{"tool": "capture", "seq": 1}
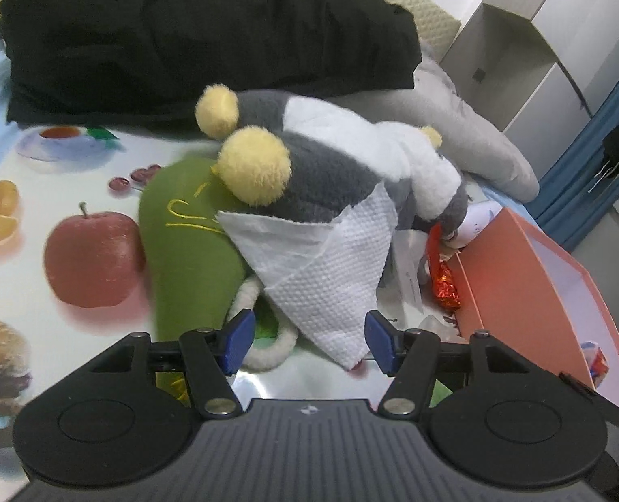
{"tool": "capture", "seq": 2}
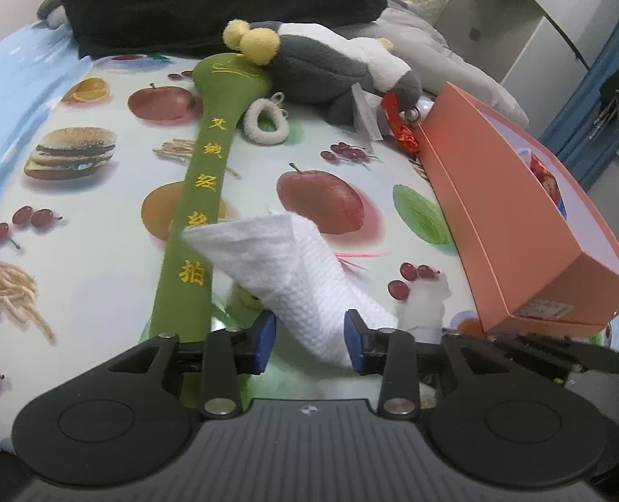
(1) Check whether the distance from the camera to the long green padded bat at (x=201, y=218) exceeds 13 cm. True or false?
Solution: True.
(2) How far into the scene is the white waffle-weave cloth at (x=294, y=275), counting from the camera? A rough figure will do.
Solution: 14 cm.
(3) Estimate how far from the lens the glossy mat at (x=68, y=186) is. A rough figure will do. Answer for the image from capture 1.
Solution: 19 cm.
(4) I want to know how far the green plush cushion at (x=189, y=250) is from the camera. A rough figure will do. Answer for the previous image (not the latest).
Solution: 17 cm.
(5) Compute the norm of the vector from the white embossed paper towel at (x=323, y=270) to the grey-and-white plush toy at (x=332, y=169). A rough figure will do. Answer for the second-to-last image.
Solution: 7 cm.
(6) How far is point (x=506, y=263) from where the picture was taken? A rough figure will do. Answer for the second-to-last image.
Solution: 27 cm.
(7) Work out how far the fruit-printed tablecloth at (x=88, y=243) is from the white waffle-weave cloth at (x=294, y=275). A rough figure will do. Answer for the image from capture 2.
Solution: 15 cm.
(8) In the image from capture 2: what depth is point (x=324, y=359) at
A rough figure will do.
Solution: 16 cm.
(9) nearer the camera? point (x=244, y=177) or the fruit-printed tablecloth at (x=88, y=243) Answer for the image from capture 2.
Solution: The fruit-printed tablecloth at (x=88, y=243).
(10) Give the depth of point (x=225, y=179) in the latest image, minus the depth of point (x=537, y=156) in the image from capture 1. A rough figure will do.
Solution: -140 cm.
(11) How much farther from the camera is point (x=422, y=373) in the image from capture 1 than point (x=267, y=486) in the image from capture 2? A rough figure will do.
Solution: 4 cm.
